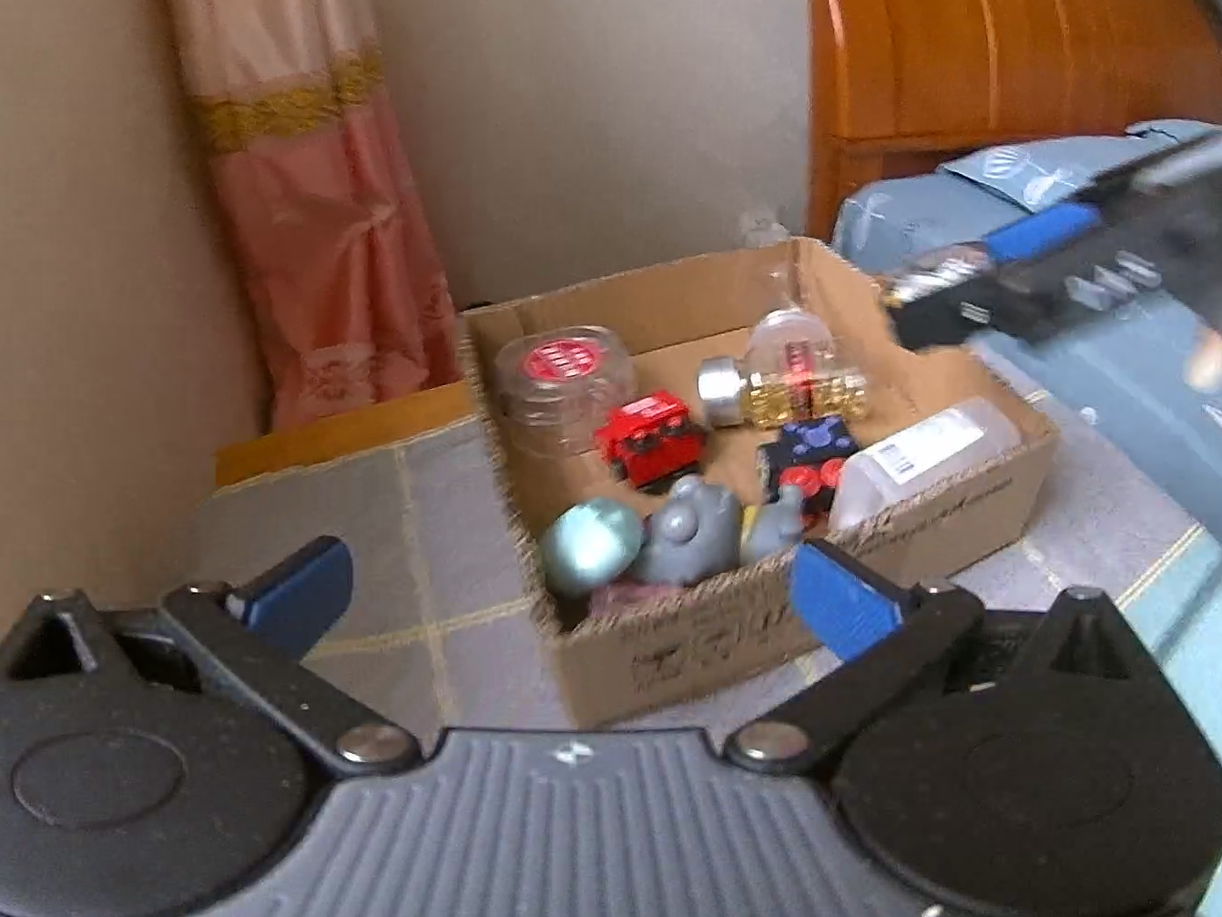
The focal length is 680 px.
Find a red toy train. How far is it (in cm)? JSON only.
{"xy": [654, 446], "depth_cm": 33.8}
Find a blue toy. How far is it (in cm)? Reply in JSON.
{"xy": [809, 464], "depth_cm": 31.6}
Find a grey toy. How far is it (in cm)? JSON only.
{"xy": [695, 533], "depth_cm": 27.7}
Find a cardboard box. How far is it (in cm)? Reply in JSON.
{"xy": [927, 510], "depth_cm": 24.7}
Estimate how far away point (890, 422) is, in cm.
37.1
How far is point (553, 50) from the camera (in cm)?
98.1
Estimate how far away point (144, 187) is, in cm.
50.4
